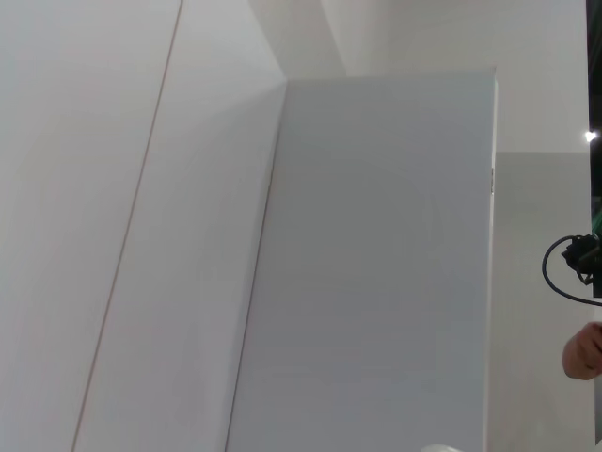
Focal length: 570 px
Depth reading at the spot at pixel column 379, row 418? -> 86.3 centimetres.
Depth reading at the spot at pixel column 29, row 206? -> 50.3 centimetres.
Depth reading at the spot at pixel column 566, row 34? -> 203.9 centimetres.
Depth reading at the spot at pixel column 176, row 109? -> 72.9 centimetres.
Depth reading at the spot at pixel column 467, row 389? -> 84.6 centimetres.
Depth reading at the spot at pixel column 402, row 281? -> 92.0 centimetres.
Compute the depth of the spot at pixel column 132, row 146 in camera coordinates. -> 64.1 centimetres.
